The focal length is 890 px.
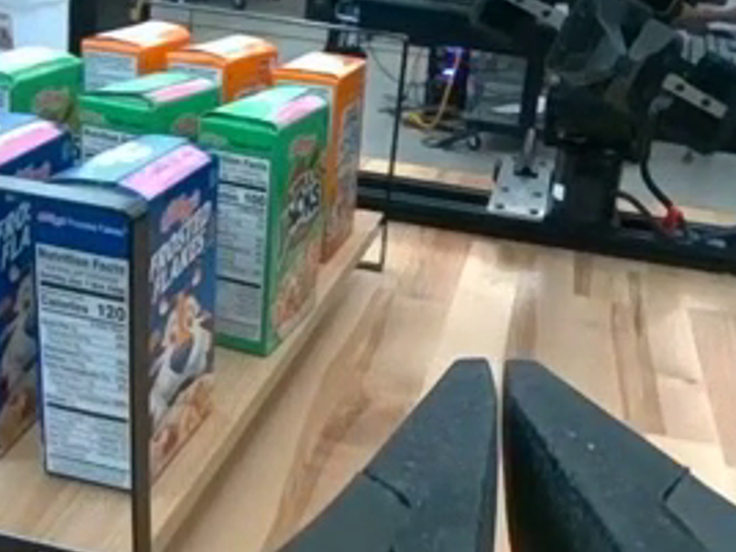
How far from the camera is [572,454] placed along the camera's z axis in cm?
7.8

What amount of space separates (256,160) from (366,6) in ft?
2.80

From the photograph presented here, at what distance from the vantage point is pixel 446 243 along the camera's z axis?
0.76 metres

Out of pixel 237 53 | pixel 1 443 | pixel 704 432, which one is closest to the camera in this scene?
pixel 1 443

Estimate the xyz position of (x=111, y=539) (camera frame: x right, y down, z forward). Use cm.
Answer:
(-9.3, 9.6, 33.2)

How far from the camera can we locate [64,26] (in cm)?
384.4

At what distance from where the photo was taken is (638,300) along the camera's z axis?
2.235 ft

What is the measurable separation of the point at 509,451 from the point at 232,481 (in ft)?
1.19

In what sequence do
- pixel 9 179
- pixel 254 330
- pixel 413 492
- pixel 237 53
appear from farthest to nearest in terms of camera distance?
1. pixel 237 53
2. pixel 254 330
3. pixel 9 179
4. pixel 413 492

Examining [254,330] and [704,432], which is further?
[704,432]

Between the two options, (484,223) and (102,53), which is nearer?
(102,53)

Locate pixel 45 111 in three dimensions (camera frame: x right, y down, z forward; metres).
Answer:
(-0.173, -0.089, 0.485)

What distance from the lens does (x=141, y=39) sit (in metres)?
0.57

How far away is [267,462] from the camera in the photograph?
45.5 cm

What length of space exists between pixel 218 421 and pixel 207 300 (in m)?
0.06

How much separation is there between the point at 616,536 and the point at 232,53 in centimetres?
53.4

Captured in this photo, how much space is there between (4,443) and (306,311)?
0.19m

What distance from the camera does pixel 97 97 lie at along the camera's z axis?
0.44 metres

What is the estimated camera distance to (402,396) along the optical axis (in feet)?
1.72

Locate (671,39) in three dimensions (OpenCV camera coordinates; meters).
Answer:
(0.197, -0.153, 0.560)

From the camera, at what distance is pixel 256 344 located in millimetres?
462

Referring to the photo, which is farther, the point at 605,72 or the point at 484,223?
the point at 484,223

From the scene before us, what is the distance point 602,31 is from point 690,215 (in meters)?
0.35
